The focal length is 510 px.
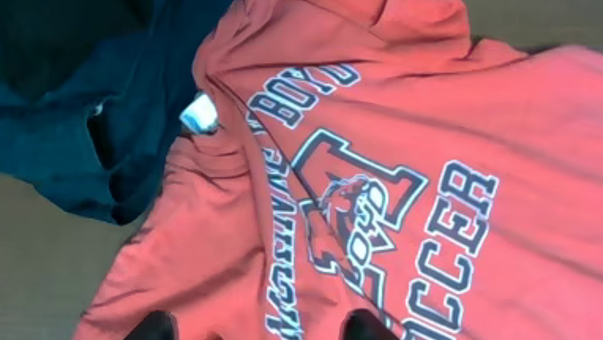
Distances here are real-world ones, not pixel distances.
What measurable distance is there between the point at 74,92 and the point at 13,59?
0.044 metres

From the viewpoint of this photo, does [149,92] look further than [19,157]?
Yes

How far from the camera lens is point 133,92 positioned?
1.190ft

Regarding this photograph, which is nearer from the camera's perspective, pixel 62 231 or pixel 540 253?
pixel 62 231

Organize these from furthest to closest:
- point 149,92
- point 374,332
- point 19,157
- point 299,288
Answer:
point 299,288 → point 149,92 → point 19,157 → point 374,332

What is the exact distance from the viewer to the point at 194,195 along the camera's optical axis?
0.417 metres

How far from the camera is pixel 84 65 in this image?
35.2 cm

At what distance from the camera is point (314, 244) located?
426 millimetres

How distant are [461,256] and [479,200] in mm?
53

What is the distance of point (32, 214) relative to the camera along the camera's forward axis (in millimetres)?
393

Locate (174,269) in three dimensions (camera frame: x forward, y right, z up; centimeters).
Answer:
(40.4, -10.2, -7.9)

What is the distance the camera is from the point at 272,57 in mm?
452

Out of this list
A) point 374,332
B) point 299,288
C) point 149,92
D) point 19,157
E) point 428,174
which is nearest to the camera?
point 374,332

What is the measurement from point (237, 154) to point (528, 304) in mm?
274

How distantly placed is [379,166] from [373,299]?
0.111m

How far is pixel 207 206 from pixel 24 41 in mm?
183

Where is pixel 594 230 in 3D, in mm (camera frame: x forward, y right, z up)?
(472, 256, -52)

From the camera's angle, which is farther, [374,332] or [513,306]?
[513,306]

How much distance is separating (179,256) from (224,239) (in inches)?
1.53

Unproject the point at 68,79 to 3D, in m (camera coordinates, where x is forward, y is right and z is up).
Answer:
(0.348, -0.165, 0.063)

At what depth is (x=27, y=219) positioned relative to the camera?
15.42 inches

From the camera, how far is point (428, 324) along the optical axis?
0.428 m

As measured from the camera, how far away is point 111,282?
0.394 metres
